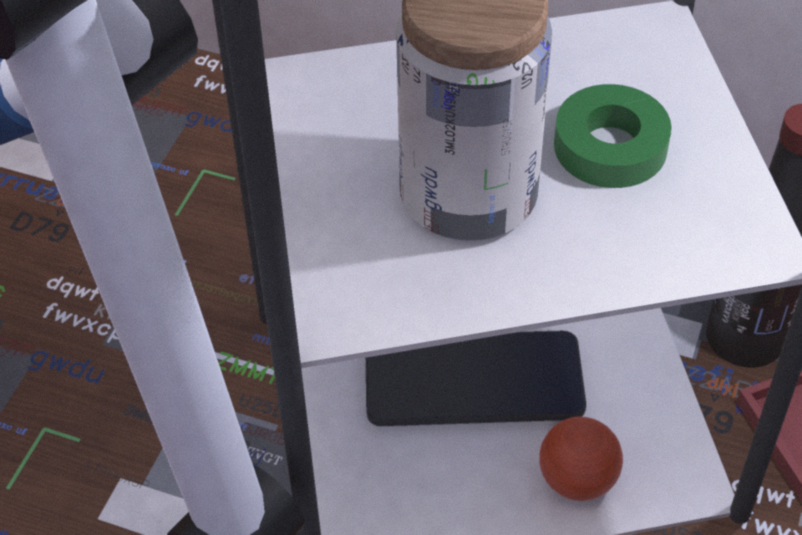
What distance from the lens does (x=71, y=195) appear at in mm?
596

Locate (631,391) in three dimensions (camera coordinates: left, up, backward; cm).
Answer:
(-17.0, -9.1, -105.4)

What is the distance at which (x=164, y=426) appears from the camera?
0.707 m

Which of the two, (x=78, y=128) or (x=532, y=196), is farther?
(x=532, y=196)

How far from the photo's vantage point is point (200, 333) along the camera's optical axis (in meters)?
0.677

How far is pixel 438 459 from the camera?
101.9 cm

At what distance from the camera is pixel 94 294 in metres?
1.125

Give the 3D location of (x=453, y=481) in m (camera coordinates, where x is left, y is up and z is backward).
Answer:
(-0.037, -0.151, -1.008)

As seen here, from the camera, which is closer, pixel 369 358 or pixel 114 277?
pixel 114 277

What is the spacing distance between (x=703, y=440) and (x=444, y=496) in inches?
7.56

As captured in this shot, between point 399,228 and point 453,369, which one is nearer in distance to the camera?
point 399,228

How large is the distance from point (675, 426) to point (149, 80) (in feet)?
1.683

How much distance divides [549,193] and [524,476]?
262mm

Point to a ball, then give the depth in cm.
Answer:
(581, 458), 95.6 cm

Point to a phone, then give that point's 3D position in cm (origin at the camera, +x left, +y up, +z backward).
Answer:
(479,381), at (-5.7, -8.4, -105.1)

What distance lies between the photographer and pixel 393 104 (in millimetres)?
878

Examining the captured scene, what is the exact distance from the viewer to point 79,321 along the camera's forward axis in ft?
3.638

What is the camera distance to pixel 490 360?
106.3cm

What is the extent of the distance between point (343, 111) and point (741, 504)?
381 millimetres
